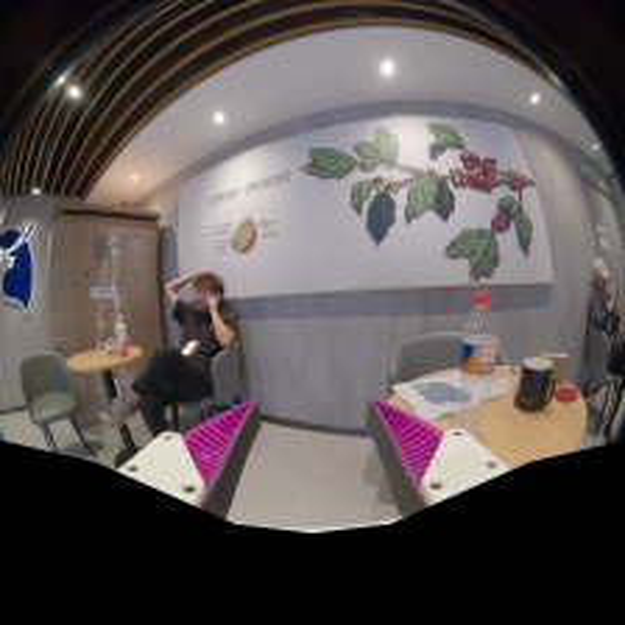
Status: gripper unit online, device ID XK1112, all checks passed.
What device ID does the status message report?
The status message reports device ID XK1112.
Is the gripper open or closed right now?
Open
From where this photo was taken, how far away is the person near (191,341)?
The estimated depth of the person near (191,341) from the camera is 1.57m.
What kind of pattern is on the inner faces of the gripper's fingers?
Magenta ridges or stripes
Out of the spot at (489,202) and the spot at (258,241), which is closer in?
From the camera's viewpoint, the closer of the spot at (489,202) and the spot at (258,241) is the spot at (489,202).
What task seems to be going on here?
The gripper is near a café table with a bottle and a cup but holds nothing, so the exact task isn't clear.
